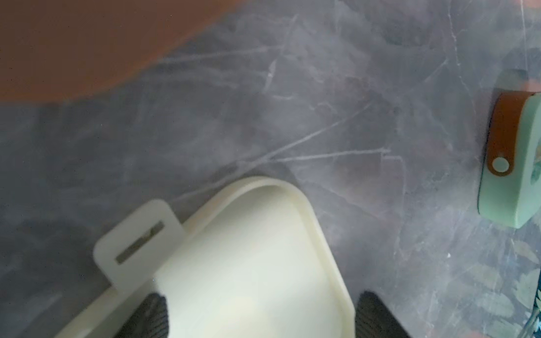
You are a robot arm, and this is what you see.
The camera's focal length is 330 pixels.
1. Range to the lid at [246, 235]?
Approximately 4.8 in.
2. distance camera the surface at [187, 118]
Approximately 3.8 in.
3. Give me the range from the camera to the surface at [207, 253].
Approximately 4.4 in.
4. How far away from the viewer does the surface at [297, 187] sit?
Approximately 5.2 in.
5. Depth estimate for the surface at [518, 323], please.
Approximately 21.8 in.
6. Okay, how far behind the surface at [103, 96] does the surface at [265, 326] sit?
Approximately 2.5 in.
7. Quick sanity check: the surface at [328, 108] more than 3.1 in out from the camera? Yes or no?
Yes.
